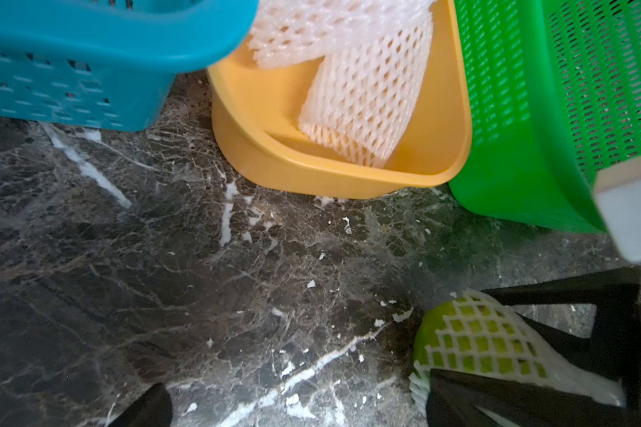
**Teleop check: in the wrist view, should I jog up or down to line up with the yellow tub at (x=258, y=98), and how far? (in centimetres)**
8.3 cm up relative to the gripper axis.

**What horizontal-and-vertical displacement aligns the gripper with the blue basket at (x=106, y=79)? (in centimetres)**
You'd go 6.8 cm left and 9.1 cm up.

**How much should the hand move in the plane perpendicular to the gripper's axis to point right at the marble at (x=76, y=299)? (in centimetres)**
Roughly 10.8 cm left and 0.1 cm up.

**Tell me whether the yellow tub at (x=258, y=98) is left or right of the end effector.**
Confirmed: left.

